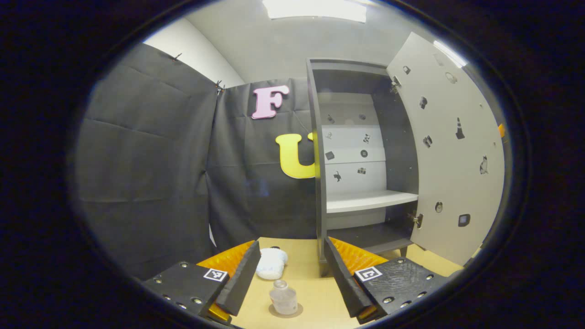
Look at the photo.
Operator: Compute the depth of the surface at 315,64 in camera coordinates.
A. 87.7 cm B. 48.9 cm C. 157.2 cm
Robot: B
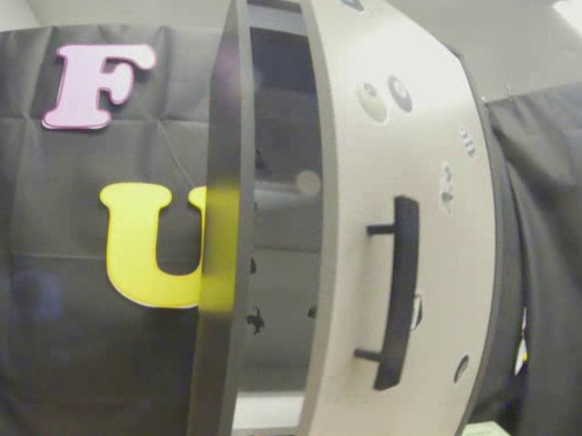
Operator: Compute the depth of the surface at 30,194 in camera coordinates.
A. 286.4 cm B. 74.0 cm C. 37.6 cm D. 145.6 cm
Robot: B
